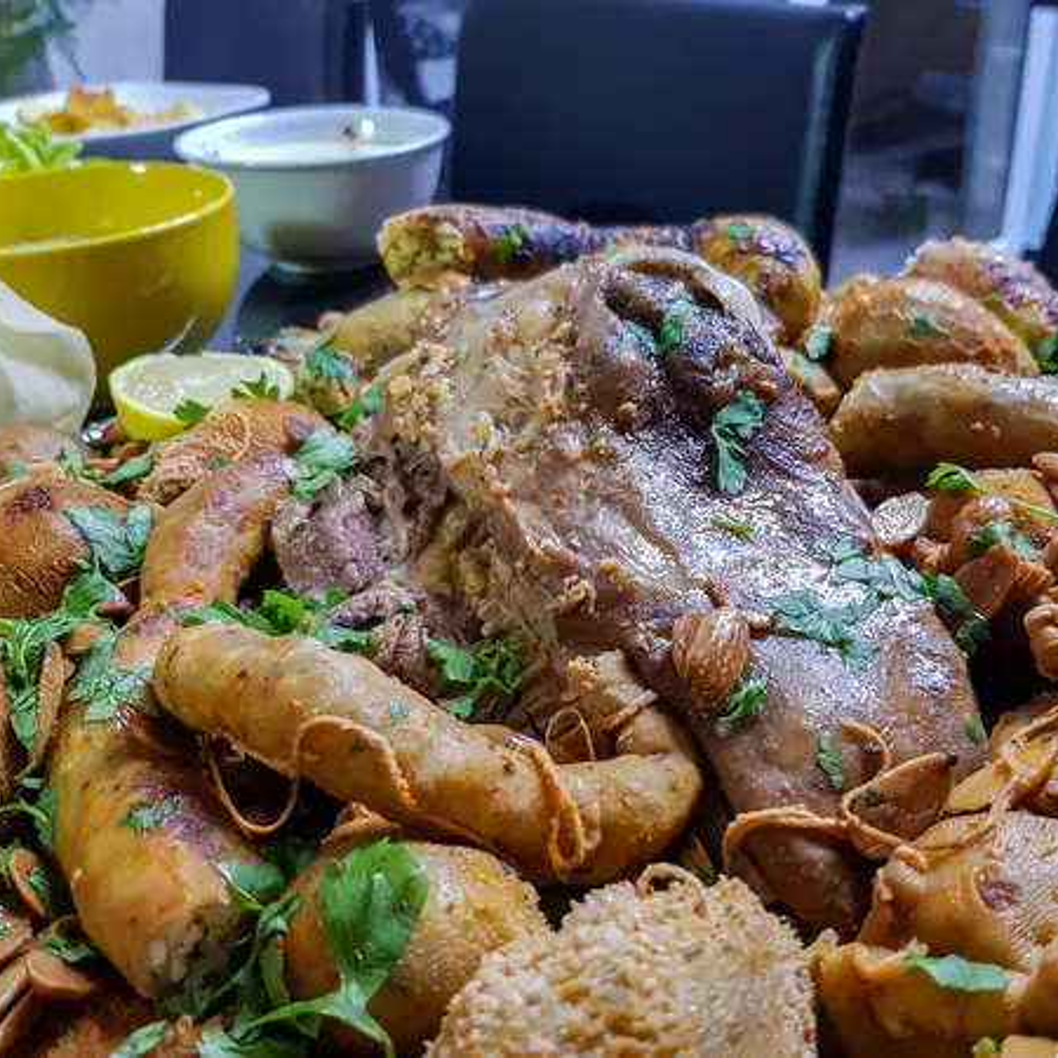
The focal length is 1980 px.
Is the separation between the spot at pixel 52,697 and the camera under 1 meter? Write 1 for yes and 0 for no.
1
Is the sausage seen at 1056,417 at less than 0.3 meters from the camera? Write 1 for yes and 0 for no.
0
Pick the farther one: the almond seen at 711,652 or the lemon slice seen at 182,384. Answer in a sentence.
Measured from the camera, the farther of the almond seen at 711,652 and the lemon slice seen at 182,384 is the lemon slice.
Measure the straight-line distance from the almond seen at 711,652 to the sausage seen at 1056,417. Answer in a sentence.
The segment joining the almond seen at 711,652 and the sausage seen at 1056,417 has a length of 0.145 meters.
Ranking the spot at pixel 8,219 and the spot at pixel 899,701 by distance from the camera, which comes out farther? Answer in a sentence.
From the camera's viewpoint, the farther of the spot at pixel 8,219 and the spot at pixel 899,701 is the spot at pixel 8,219.
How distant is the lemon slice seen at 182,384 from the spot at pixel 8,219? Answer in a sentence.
The segment joining the spot at pixel 8,219 and the lemon slice seen at 182,384 has a length of 0.178 meters.
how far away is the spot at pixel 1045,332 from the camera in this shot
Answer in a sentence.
Along the camera's viewing axis, the spot at pixel 1045,332 is 0.669 meters out.
